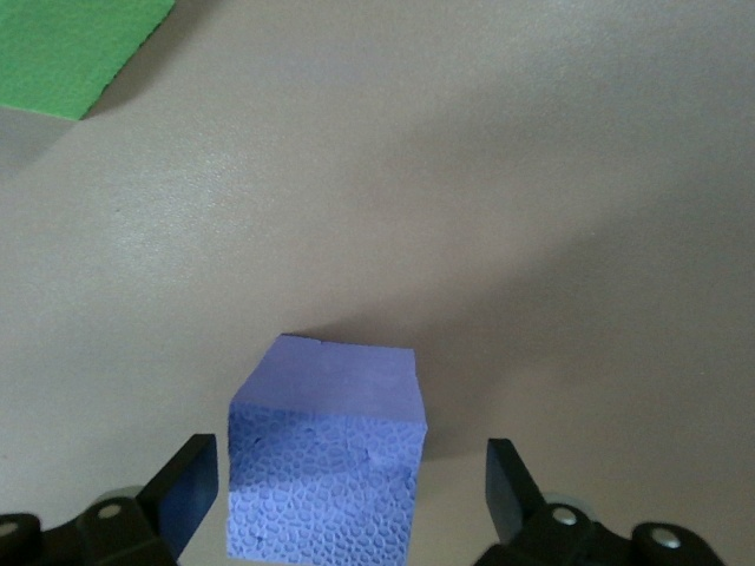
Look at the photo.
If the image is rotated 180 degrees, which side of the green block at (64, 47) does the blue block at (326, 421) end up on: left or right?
left
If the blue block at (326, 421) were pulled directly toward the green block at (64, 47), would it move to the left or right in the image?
left
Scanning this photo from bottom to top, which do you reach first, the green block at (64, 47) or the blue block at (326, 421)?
the blue block
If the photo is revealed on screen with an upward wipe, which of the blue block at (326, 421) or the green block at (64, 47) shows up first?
the blue block
